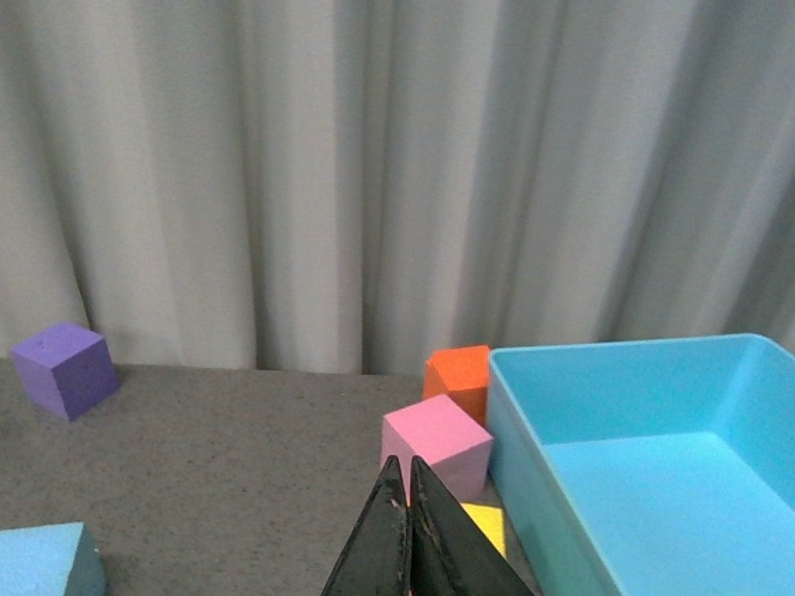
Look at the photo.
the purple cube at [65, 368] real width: 0.084 m.
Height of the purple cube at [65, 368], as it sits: 0.062 m.
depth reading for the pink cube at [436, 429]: 0.411 m.
